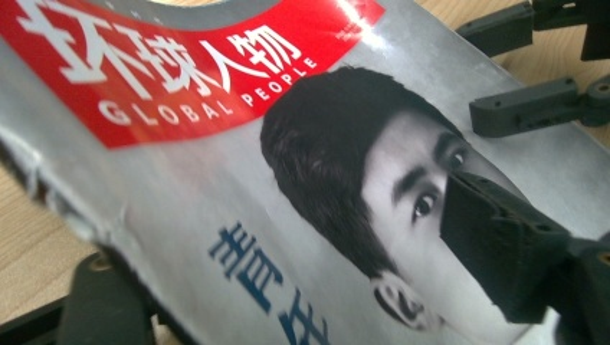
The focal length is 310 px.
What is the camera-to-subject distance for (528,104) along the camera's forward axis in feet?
0.454

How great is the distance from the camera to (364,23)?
0.177 meters

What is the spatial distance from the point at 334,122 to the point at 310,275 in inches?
2.70

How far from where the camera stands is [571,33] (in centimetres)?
22.6

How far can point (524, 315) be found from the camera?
0.068m

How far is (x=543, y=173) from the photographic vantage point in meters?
0.163

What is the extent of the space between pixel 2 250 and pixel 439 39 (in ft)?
0.709

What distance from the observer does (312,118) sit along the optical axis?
5.36 inches

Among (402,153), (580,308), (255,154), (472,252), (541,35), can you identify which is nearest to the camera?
(580,308)

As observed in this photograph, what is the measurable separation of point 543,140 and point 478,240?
0.430 feet

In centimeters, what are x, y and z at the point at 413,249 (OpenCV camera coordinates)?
(3.8, 2.7, 11.0)

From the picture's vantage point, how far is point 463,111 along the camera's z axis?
0.166 metres

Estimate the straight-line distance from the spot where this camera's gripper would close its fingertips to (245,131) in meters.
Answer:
0.040

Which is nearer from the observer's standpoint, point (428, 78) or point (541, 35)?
point (428, 78)

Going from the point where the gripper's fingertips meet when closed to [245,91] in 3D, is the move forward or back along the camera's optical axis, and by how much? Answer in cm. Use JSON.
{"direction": "forward", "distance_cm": 2.0}

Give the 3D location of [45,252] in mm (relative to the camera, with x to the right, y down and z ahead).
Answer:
(-84, 26, 100)

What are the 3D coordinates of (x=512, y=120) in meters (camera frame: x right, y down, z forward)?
(0.098, -0.025, 0.147)

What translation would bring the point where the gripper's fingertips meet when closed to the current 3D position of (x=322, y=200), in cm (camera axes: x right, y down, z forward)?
(-0.3, 0.3, 0.1)

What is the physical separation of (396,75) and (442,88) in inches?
1.04

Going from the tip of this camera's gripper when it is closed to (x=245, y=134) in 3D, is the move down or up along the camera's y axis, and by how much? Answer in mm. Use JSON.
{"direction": "up", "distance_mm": 22}

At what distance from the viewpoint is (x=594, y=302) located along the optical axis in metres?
0.053

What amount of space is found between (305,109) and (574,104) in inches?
4.62

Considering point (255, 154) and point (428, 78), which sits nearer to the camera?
point (255, 154)

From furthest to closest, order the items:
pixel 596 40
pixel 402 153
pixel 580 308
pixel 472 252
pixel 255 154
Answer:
pixel 596 40 → pixel 402 153 → pixel 255 154 → pixel 472 252 → pixel 580 308

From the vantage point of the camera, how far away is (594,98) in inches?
5.06

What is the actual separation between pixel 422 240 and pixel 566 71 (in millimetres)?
188

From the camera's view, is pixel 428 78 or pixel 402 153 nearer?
pixel 402 153
